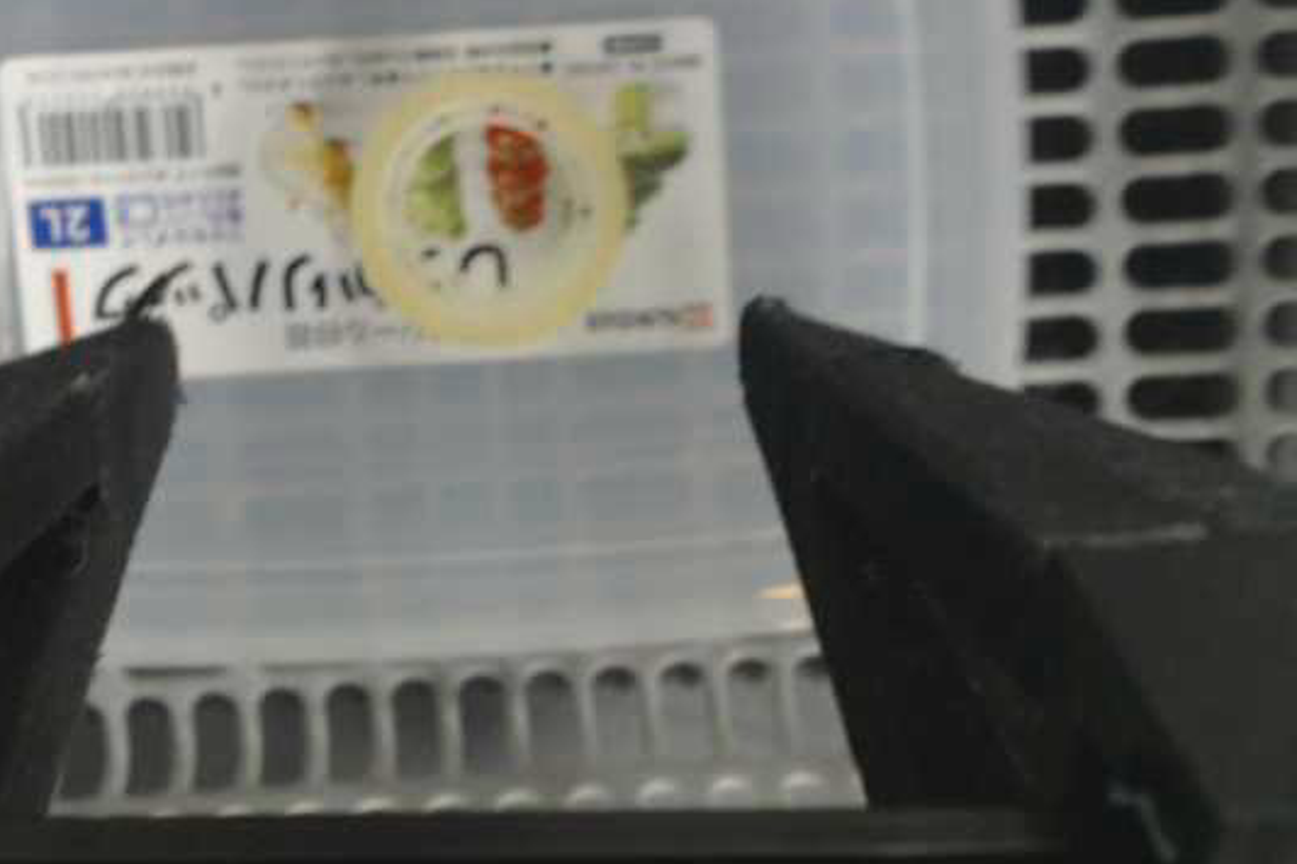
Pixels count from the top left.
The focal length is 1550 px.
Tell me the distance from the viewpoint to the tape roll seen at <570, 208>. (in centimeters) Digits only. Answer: 24.8
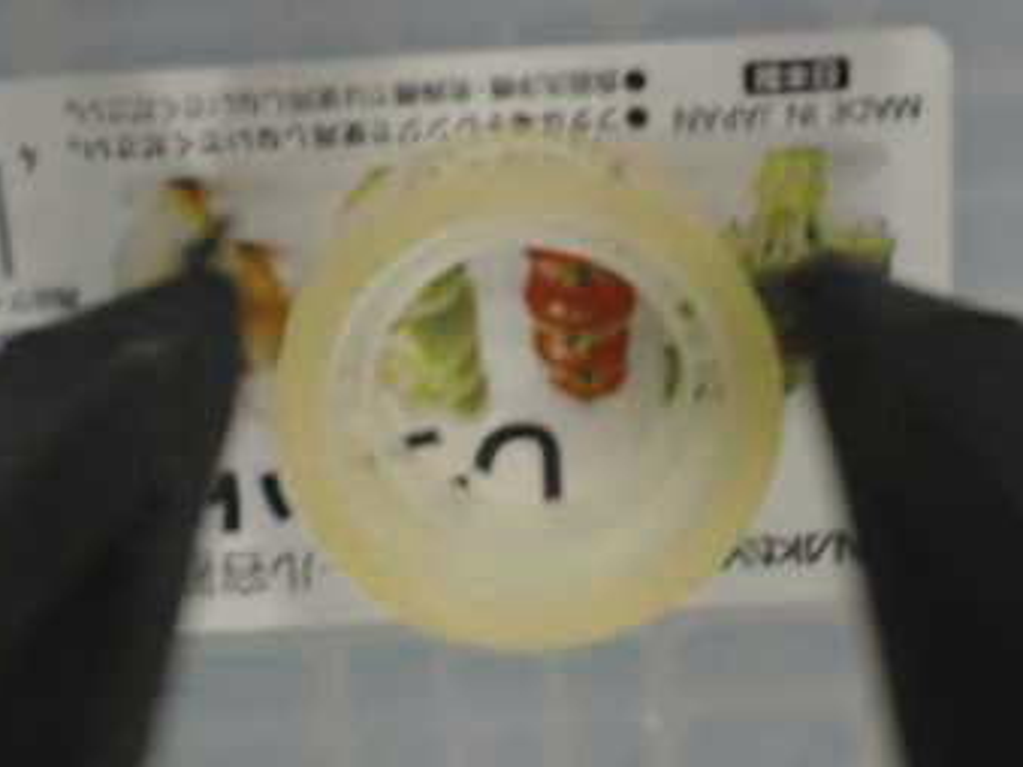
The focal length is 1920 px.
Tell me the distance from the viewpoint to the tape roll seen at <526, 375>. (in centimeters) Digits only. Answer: 17.1
